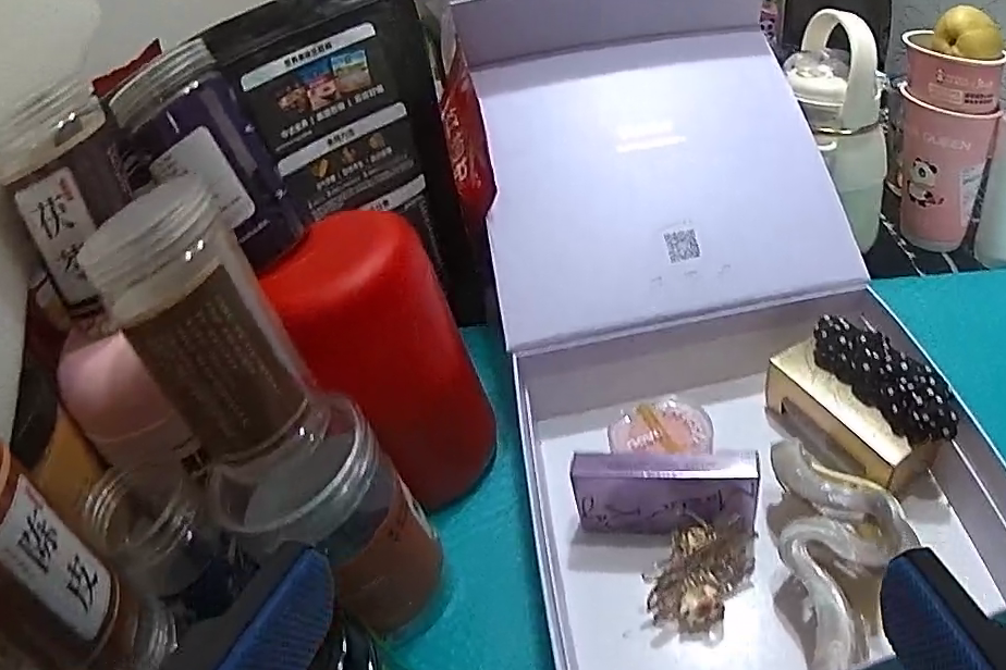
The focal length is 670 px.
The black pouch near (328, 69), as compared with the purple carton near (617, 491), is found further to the left in the image.
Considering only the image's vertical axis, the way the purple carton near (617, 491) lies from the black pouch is down.
